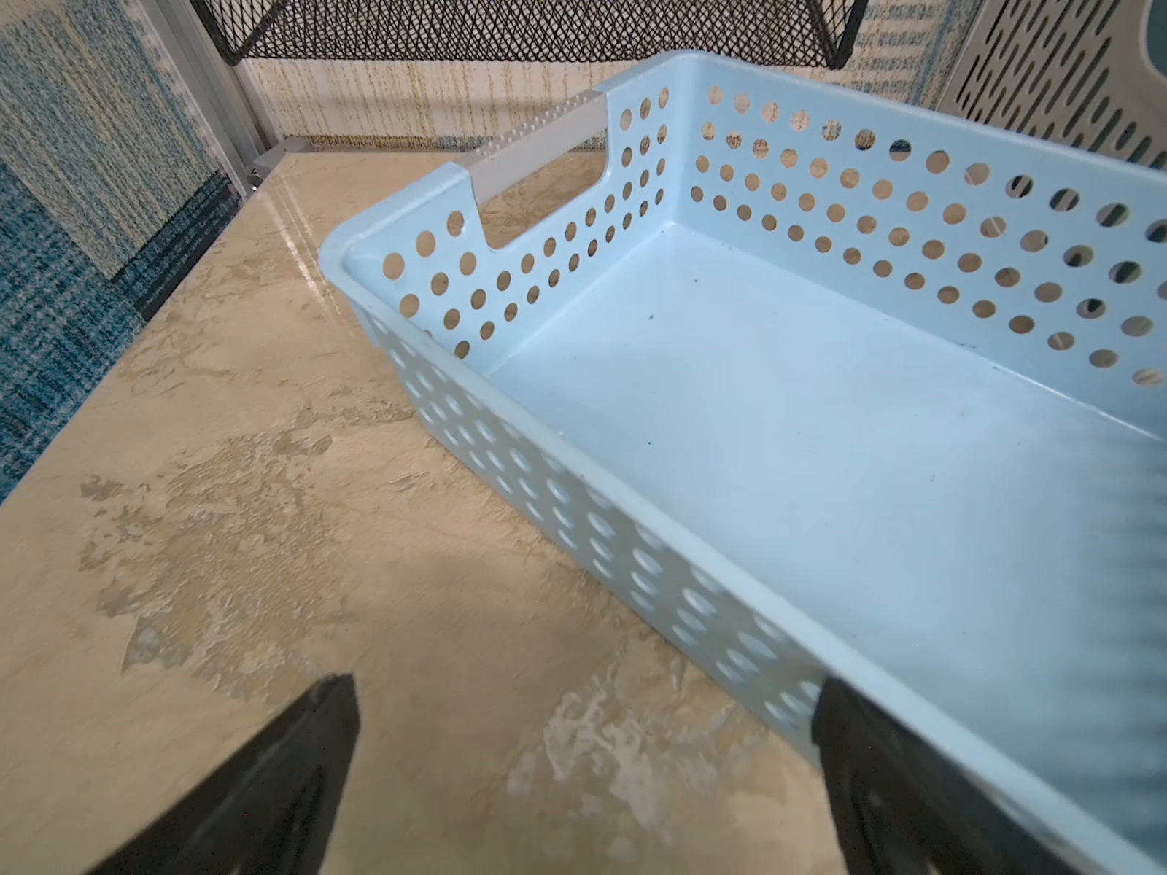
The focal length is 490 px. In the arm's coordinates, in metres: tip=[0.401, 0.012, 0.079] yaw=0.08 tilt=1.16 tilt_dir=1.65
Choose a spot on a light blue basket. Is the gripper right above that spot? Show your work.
Light blue basket: at (888, 390)
Spot straight below the gripper: (597, 756)
Gap right in the picture ≈ 0.131 m
Gap up in the picture ≈ 0.127 m
Picture right, in the arm's axes = (cos(yaw), sin(yaw)) = (cos(0.08), sin(0.08)) = (0.997, 0.080)
Picture up, in the arm's axes = (-sin(yaw), cos(yaw)) = (-0.080, 0.997)
Move = gap right * picture right + gap up * picture up = 0.131 * (0.997, 0.080) + 0.127 * (-0.080, 0.997) = (0.120, 0.137) m
Target = tip + move = (0.401, 0.012) + (0.120, 0.137) = (0.521, 0.149) m
Length of the move = sqrt(0.120^2 + 0.137^2) = 0.182 m
Lined up (within 0.02 m)? 0.182 >= 0.02, so no
